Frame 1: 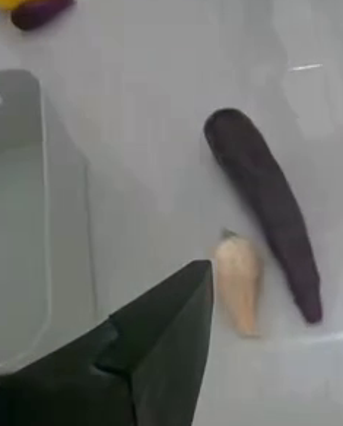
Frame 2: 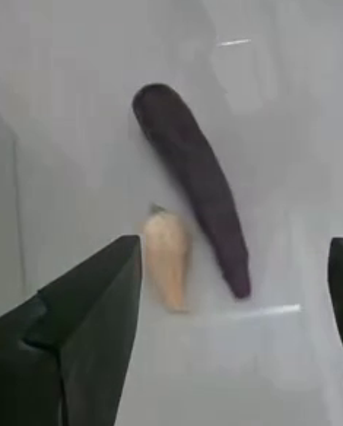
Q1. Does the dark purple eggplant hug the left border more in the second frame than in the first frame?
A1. yes

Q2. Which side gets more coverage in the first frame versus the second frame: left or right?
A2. left

